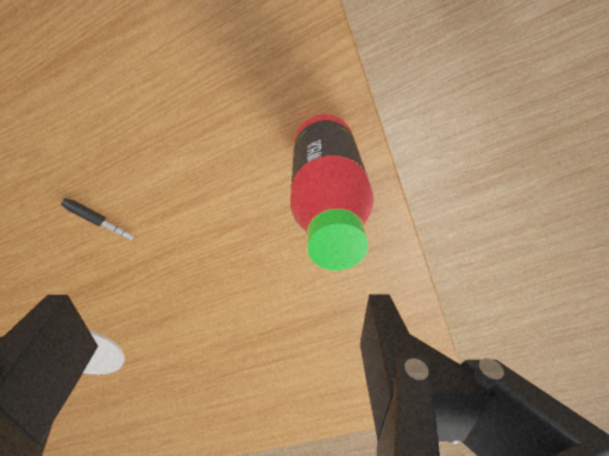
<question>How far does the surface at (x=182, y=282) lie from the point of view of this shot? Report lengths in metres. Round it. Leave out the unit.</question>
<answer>0.36</answer>
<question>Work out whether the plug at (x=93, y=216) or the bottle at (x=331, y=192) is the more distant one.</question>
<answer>plug</answer>
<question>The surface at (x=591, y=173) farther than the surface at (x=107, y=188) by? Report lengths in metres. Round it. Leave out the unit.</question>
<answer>0.70</answer>
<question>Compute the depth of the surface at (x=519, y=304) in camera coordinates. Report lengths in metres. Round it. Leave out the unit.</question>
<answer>1.35</answer>
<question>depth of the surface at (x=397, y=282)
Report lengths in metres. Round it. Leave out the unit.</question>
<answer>0.37</answer>
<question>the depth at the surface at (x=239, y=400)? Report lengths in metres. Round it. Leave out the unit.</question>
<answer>0.52</answer>
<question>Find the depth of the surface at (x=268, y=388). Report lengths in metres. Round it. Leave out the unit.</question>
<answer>0.50</answer>
